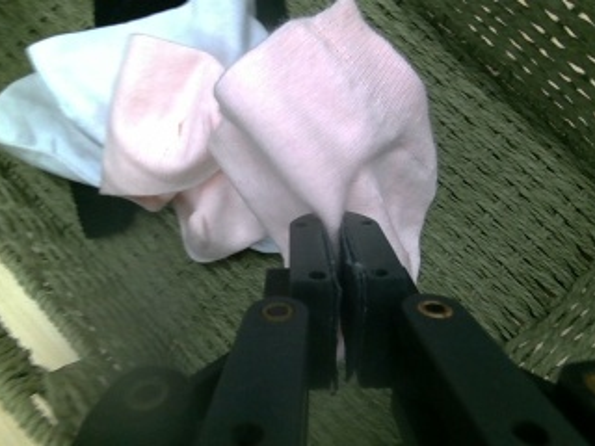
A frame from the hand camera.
As the crow flies, pixel [73, 194] to the light blue cloth seen at [41, 112] is 5.0 cm.
Measured in 3D, the distance from pixel [263, 123] to the pale pink sock seen at [339, 119] is 2.2 cm.
The distance of pixel [277, 305] from pixel [547, 270] is about 20.9 cm.
From the lens, the light blue cloth seen at [41, 112] is about 23.0 cm away.
Pixel [263, 123] is at a depth of 11.0 cm.
The pale pink sock seen at [339, 119] sits 11.5 cm from the camera.
Looking through the camera, pixel [179, 97] is about 19.8 cm away.
